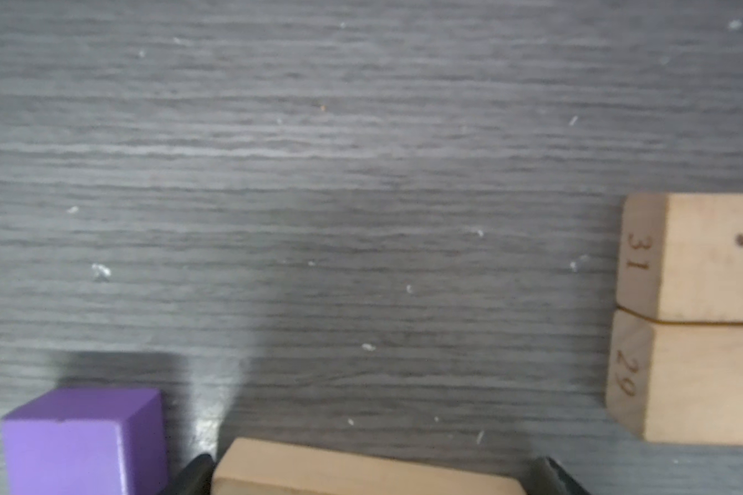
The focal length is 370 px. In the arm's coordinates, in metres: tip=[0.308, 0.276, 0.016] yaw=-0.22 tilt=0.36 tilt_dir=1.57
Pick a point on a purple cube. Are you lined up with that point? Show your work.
Purple cube: at (86, 437)
Going straight down, the gripper lands at: (374, 473)
Offset right in the image: about -0.064 m
Offset up in the image: about 0.014 m
Image right, in the arm's axes = (cos(yaw), sin(yaw)) = (cos(-0.22), sin(-0.22)) = (0.976, -0.218)
Image up, in the arm's axes = (-sin(yaw), cos(yaw)) = (0.218, 0.976)
Move = offset right * image right + offset up * image up = -0.064 * (0.976, -0.218) + 0.014 * (0.218, 0.976) = (-0.059, 0.028) m
New position = tip + move = (0.308, 0.276) + (-0.059, 0.028) = (0.249, 0.304) m
Distance to move = sqrt((-0.059)^2 + 0.028^2) = 0.065 m
Lined up (within 0.02 m)? 0.065 >= 0.02, so no
